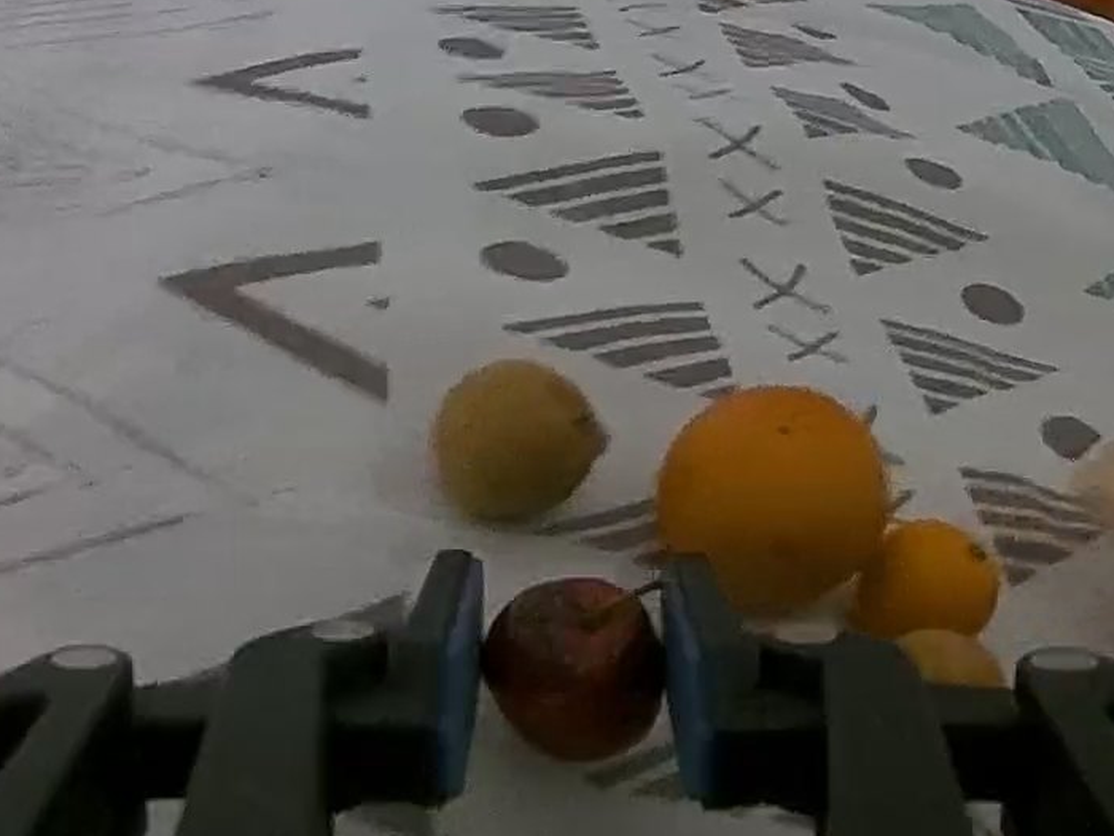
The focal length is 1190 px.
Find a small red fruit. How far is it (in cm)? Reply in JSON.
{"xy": [576, 664], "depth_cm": 13.1}
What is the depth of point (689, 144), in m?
0.30
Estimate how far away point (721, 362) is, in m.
0.25
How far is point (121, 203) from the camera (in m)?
0.23
